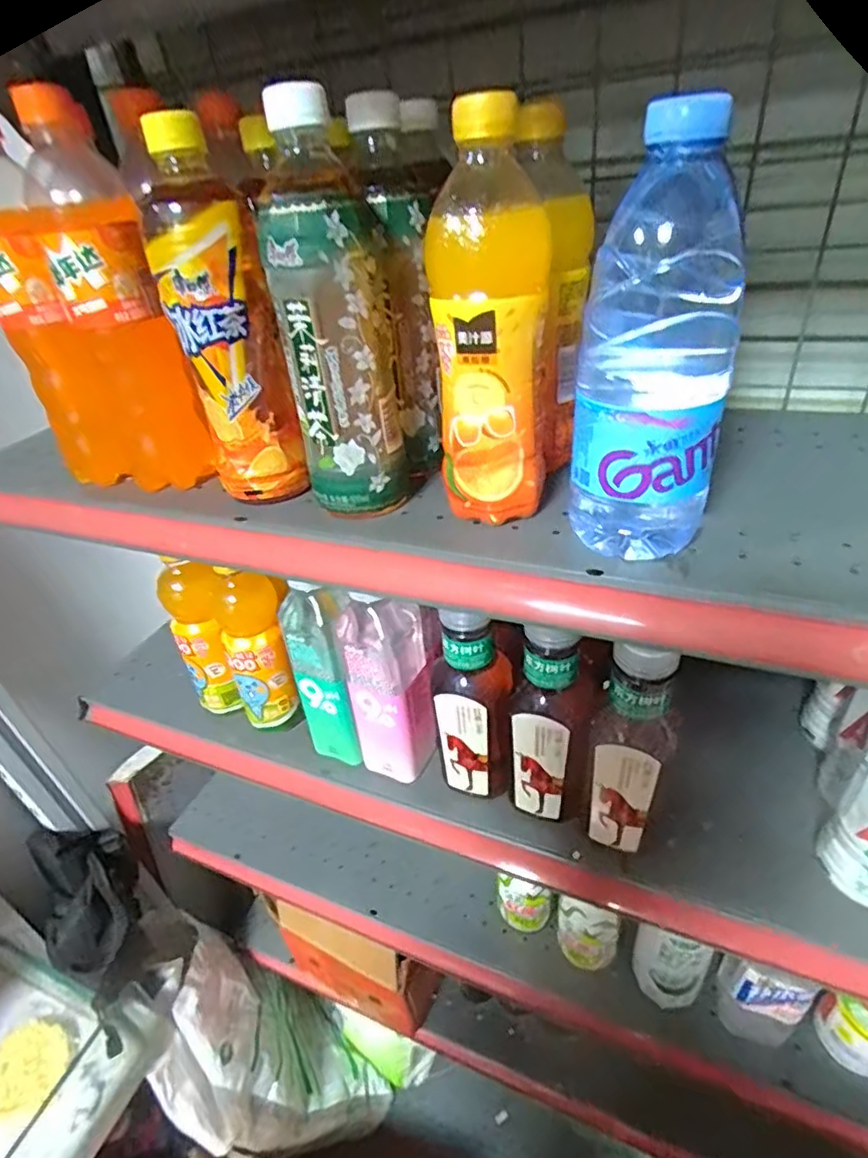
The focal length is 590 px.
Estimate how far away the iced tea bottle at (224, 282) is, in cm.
36.9
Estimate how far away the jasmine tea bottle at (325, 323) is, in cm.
33.9
